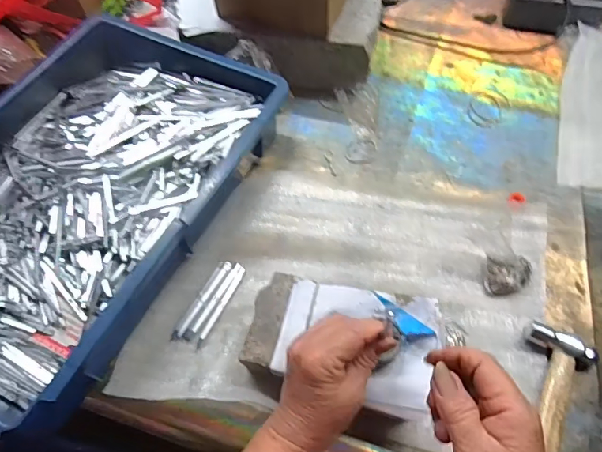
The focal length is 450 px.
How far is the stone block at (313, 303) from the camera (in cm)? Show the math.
Edges: (247, 331), (431, 368)
Real size ≈ 16.9 cm
Size in the image = √((431 - 247)² + (368 - 331)²) = 188 px
Depth = focal length × real size / size in the image = 450 × 16.9 / 188 = 40.5 cm
